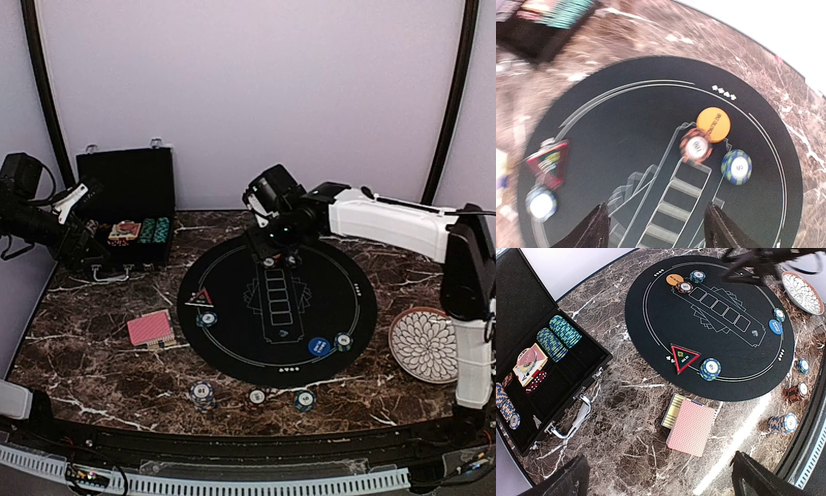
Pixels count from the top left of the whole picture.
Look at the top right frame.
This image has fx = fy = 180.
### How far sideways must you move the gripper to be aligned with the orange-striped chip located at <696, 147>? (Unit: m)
right 0.051 meters

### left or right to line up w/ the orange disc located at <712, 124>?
right

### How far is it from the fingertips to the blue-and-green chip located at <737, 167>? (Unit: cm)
about 16.1 centimeters

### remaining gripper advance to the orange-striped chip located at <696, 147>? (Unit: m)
about 0.128 meters

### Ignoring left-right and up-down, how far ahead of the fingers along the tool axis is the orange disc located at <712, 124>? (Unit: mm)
about 156 millimeters

